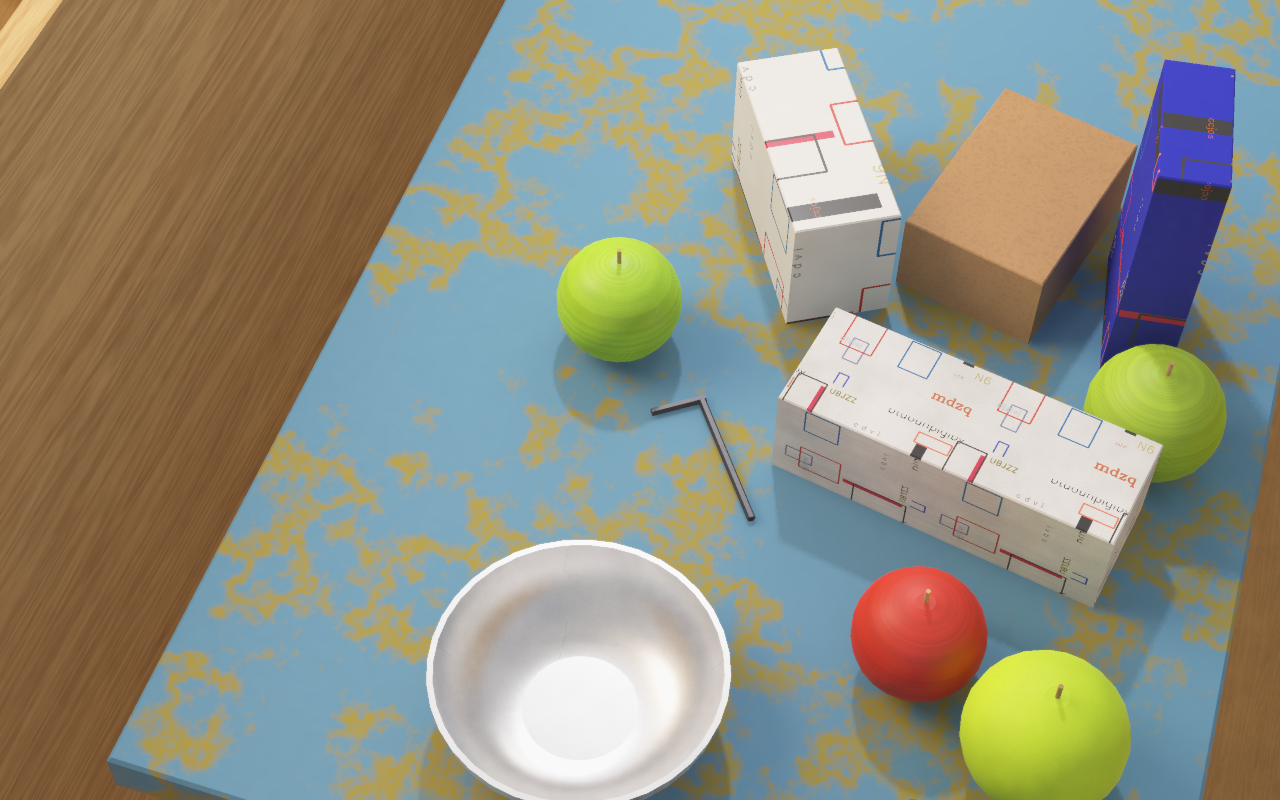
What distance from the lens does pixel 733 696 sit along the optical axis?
1086mm

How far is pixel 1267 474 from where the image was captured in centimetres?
219.4

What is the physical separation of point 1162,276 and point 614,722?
0.376 metres

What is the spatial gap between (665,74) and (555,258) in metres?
0.166

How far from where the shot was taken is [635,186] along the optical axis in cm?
129.2

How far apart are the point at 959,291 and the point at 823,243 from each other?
3.81 inches

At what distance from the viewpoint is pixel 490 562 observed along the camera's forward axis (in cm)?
113.2

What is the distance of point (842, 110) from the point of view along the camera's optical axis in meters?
1.217

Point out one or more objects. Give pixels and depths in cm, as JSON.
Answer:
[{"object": "hex key", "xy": [718, 443], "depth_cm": 117.4}]

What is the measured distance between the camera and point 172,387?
4.582ft

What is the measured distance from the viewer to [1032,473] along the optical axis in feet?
3.584

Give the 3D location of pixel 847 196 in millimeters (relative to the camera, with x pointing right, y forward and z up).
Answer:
(115, 1178, 113)

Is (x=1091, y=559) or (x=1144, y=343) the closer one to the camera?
(x=1091, y=559)

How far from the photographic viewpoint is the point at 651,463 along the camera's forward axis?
1.171 metres

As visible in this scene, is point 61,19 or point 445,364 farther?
point 445,364

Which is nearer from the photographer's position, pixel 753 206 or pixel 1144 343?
pixel 1144 343

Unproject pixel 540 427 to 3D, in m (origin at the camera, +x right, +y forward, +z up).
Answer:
(-0.055, 1.185, -0.015)

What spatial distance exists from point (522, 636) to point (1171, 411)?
359mm
